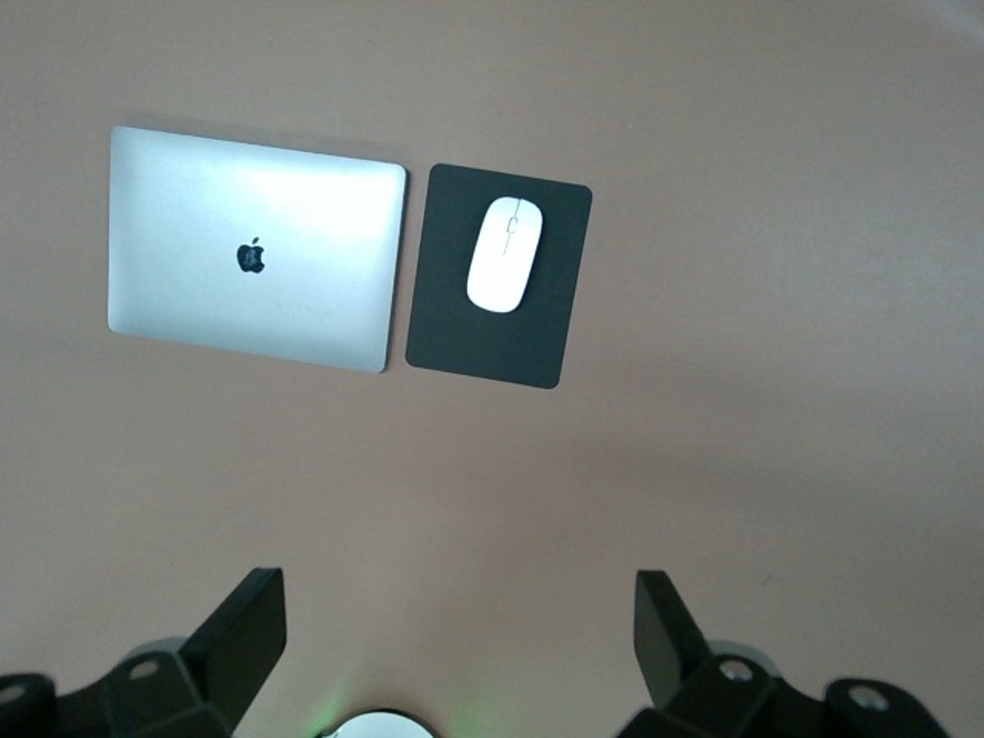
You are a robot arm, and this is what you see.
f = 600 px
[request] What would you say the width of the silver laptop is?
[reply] 21.0 cm
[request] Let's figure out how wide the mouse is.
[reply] 5.9 cm
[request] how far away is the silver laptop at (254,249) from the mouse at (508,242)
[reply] 26.1 cm
